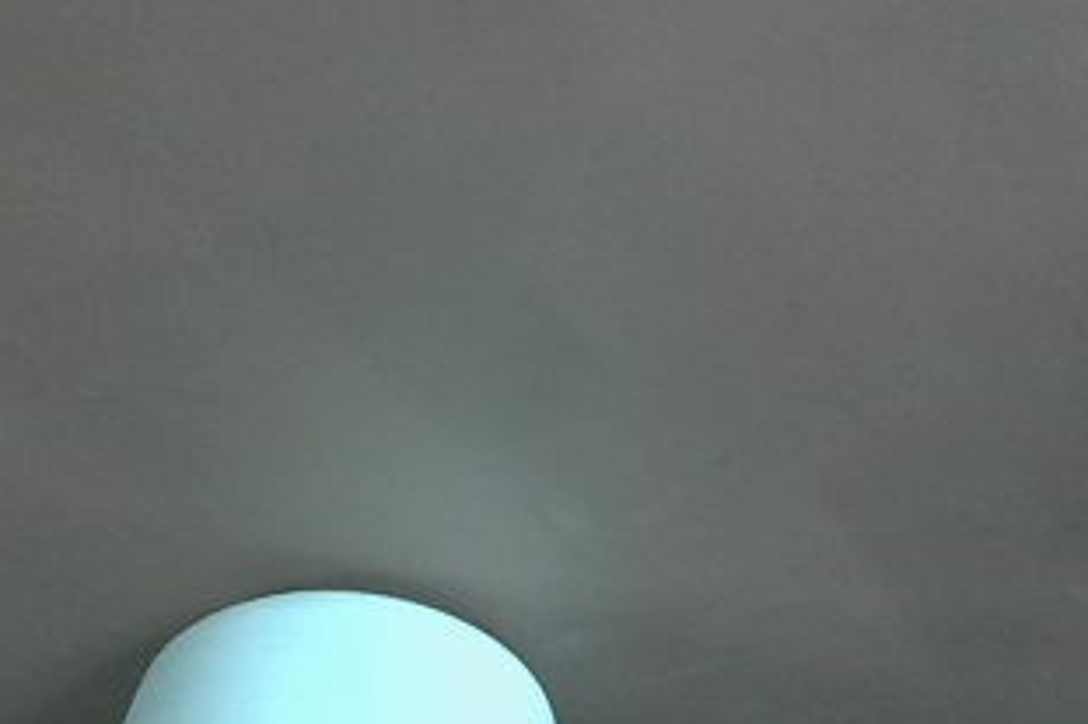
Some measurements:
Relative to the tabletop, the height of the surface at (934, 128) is 0 cm.
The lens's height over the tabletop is 13 cm.
